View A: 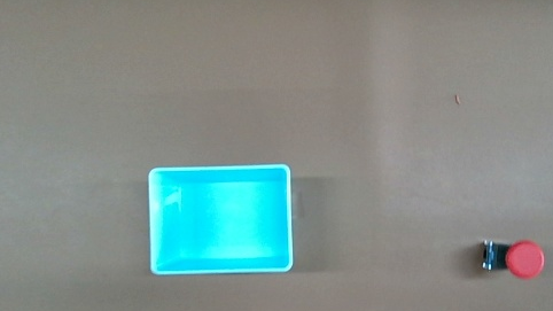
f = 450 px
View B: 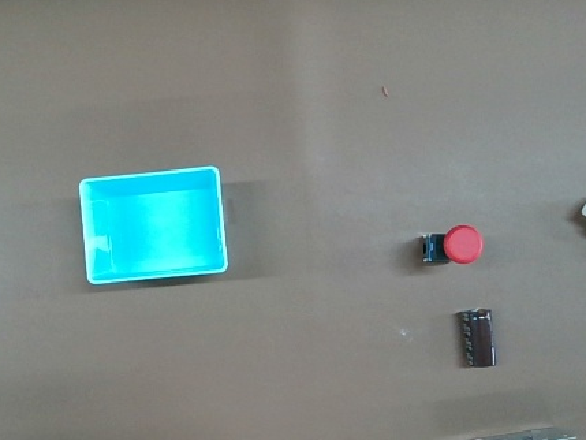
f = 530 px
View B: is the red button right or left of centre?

Right.

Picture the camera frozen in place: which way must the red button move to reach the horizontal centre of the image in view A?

Left.

